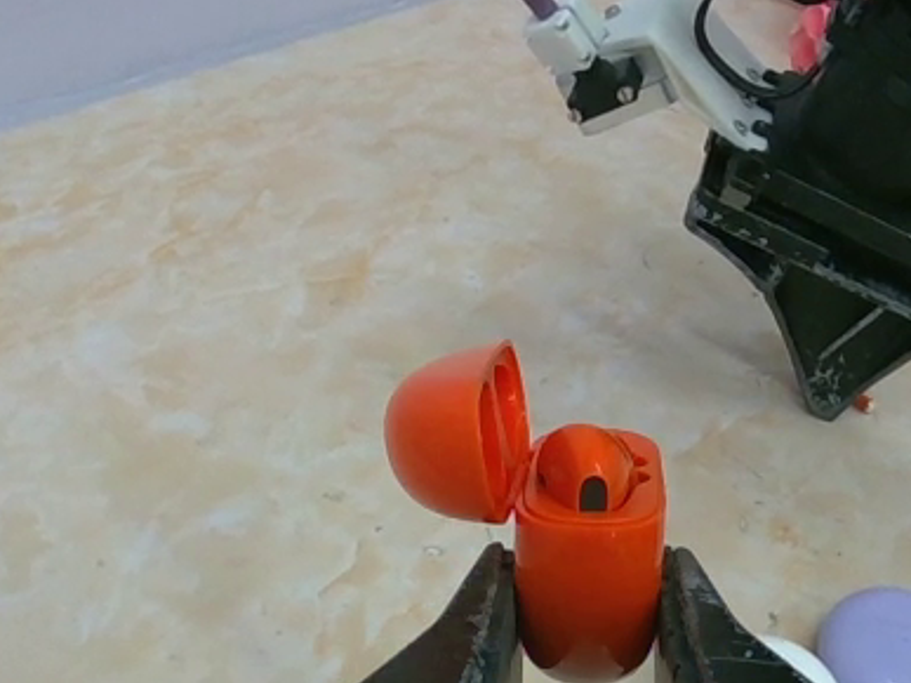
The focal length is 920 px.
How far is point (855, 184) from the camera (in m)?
0.306
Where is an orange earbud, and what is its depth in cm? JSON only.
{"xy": [584, 493], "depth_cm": 11.8}
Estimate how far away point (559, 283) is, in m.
0.450
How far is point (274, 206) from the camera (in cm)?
48.5
